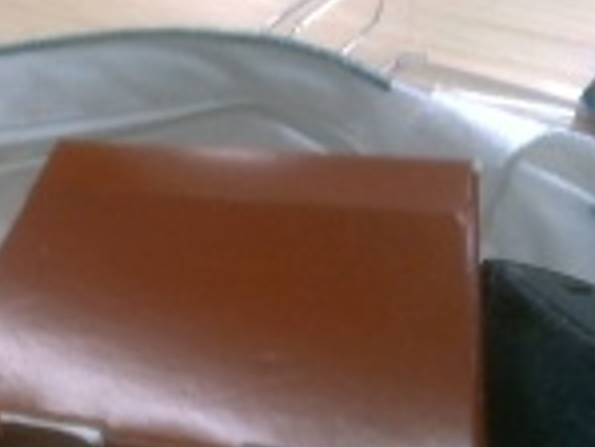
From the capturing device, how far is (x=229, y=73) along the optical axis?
21.8 cm

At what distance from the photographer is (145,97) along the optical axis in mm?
231

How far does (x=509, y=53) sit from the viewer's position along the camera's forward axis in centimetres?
50.7

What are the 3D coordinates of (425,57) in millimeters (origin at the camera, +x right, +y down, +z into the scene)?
(65, -90, 502)

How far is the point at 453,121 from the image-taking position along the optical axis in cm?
18.7

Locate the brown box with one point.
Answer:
[213,373]

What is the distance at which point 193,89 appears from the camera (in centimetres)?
22.6

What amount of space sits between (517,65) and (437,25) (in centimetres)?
5.9

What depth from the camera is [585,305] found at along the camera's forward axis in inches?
3.60

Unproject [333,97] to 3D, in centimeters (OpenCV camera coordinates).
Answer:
(0.7, -2.9, 21.0)

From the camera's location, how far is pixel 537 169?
0.587ft

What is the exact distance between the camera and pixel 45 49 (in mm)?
225
